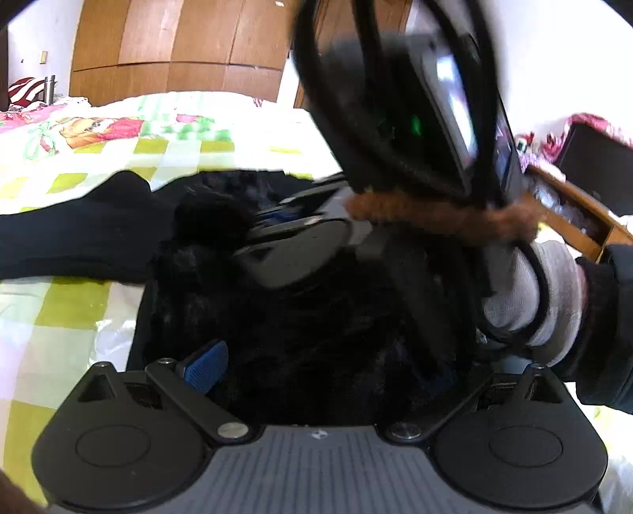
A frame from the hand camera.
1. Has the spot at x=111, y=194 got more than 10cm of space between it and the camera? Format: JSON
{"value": true}
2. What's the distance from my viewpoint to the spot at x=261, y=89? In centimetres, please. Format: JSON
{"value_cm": 184.2}
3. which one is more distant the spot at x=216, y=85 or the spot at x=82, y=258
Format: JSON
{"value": "spot at x=216, y=85"}
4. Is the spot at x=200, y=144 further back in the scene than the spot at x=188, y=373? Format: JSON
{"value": true}
